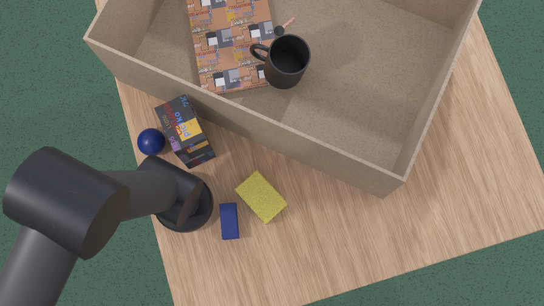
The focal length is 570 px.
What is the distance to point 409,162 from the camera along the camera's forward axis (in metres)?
0.937

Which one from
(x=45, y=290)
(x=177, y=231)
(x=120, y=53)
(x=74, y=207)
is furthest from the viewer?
(x=177, y=231)

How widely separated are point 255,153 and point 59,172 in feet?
2.005

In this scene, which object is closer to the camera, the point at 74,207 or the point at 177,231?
the point at 74,207

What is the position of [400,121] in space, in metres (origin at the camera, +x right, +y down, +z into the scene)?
(0.263, -0.064, 1.171)

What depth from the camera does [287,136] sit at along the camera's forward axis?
39.26 inches

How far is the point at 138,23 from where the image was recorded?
3.810 ft

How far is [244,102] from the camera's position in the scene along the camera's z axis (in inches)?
46.69

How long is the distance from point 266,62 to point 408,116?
31.3 centimetres

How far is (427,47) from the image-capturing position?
3.946 ft

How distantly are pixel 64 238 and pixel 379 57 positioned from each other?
0.813 meters

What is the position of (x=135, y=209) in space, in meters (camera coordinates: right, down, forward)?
(-0.175, 0.072, 0.733)

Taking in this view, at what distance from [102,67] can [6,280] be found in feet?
5.333

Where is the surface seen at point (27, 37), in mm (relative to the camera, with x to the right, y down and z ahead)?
(-922, -436, 2158)

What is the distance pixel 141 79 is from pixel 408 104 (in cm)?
54.0

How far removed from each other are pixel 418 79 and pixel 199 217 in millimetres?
530

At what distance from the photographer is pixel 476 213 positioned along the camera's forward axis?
1.132 meters

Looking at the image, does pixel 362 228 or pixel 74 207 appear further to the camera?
pixel 362 228

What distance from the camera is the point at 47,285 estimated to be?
1.994 ft

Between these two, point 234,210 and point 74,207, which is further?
point 234,210

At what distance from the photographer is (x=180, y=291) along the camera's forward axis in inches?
43.81

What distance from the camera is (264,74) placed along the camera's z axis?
117.5 cm

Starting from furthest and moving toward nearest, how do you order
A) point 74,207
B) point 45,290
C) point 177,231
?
point 177,231
point 45,290
point 74,207
